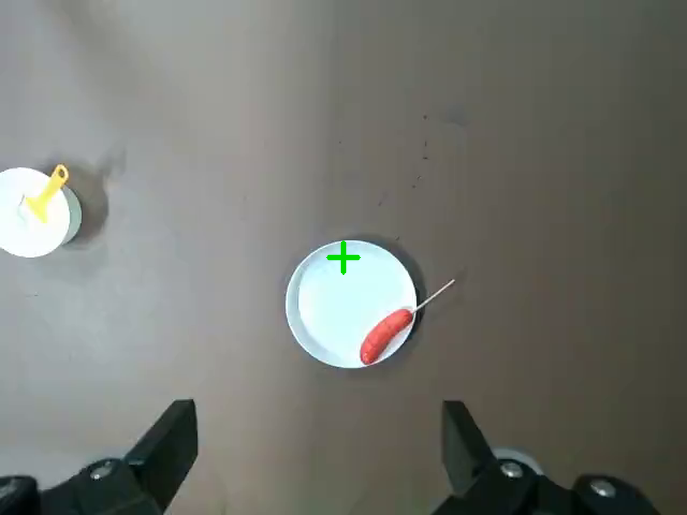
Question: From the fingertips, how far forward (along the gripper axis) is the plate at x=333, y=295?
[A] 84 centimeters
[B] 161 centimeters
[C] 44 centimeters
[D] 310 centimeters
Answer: C

